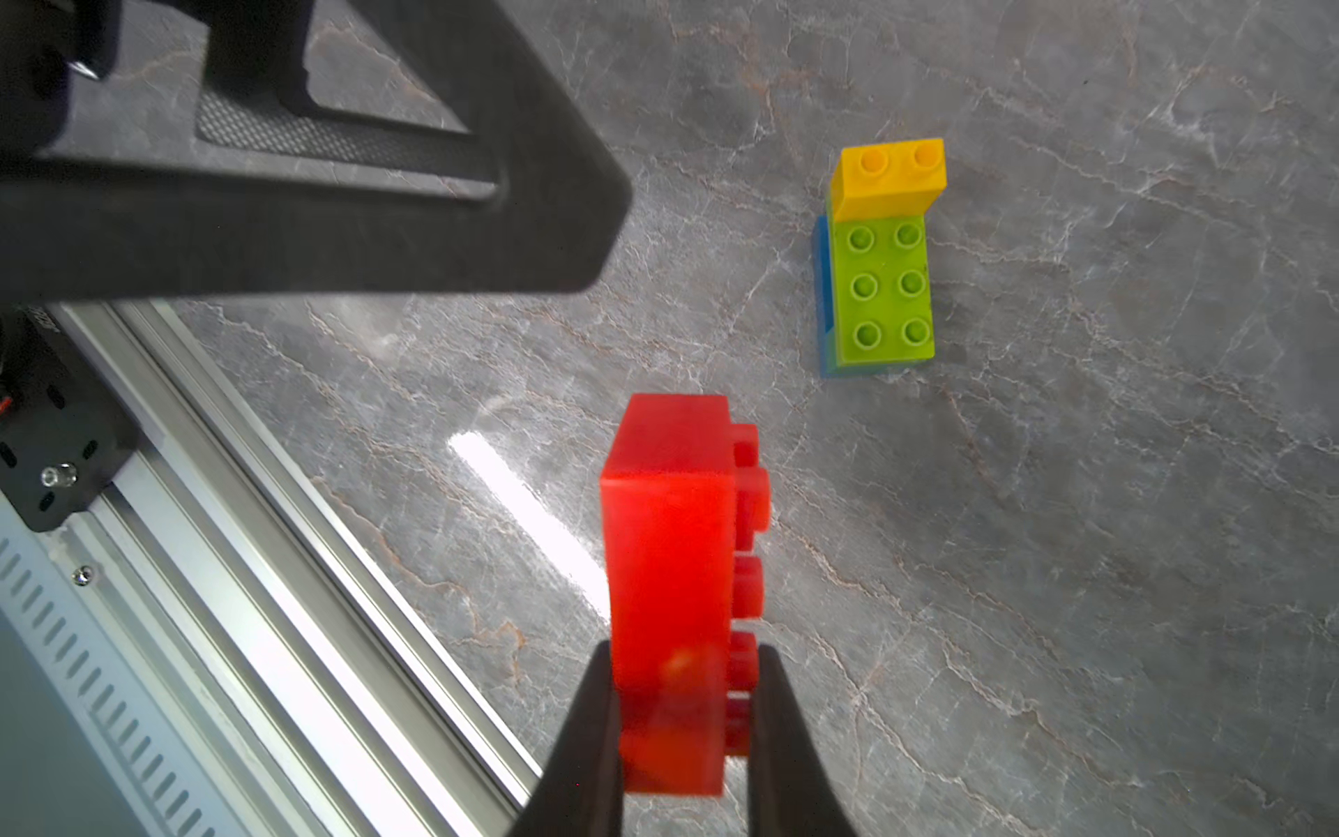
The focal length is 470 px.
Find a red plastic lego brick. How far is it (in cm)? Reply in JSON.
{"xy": [685, 495], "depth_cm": 6.9}
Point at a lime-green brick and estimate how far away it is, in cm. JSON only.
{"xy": [881, 277], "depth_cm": 16.7}
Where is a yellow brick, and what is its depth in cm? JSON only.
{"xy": [890, 181], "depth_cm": 15.1}
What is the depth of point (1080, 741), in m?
0.195
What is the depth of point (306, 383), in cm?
24.7
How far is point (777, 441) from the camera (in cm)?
21.5
